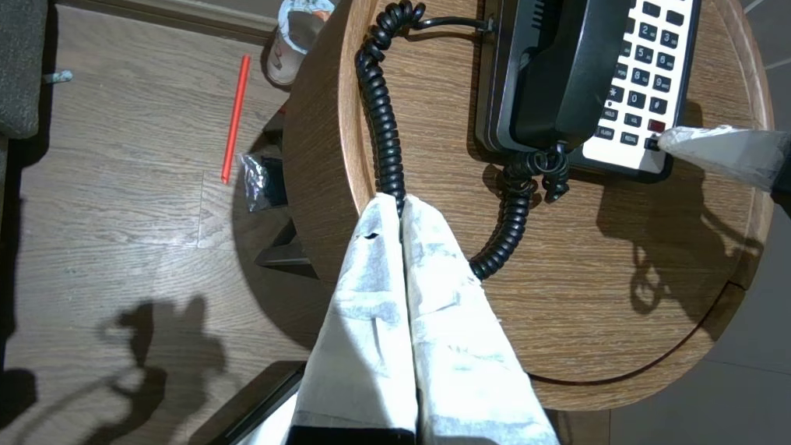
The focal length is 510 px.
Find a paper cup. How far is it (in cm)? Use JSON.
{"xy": [295, 33], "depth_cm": 77.0}
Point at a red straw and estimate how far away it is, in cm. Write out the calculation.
Pixel: (235, 118)
Opposite edges: (223, 182), (247, 54)
Apparent size = √((247 - 223)² + (182 - 54)²) = 130 px
Physical size ≈ 24.1 cm
Distance from the camera = focal length × physical size / apparent size = 510 × 24.1 / 130 = 94.5 cm
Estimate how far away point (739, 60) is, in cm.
44.1
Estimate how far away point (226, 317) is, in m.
0.884
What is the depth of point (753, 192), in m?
0.447
